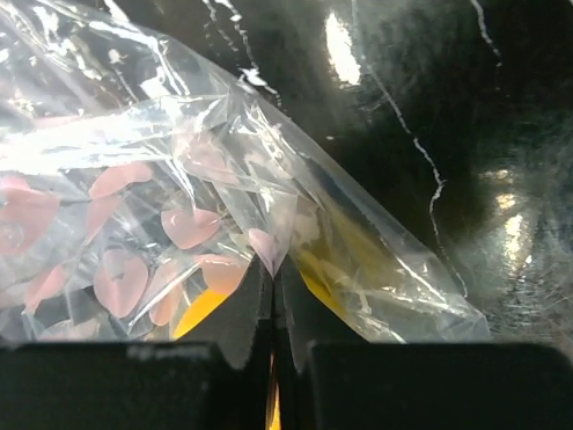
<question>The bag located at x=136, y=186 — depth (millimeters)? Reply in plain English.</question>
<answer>Maybe 156 millimeters.</answer>
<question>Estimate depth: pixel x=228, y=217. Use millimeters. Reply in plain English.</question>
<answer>Its depth is about 144 millimeters.</answer>
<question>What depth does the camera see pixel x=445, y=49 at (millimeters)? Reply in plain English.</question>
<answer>The camera is 79 millimeters from pixel x=445, y=49.</answer>
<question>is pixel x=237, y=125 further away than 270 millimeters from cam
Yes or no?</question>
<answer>No.</answer>
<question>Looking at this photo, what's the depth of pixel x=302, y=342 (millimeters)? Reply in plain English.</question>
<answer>77 millimeters from the camera.</answer>
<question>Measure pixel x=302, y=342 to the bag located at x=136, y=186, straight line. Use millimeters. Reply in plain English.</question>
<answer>Around 101 millimeters.</answer>
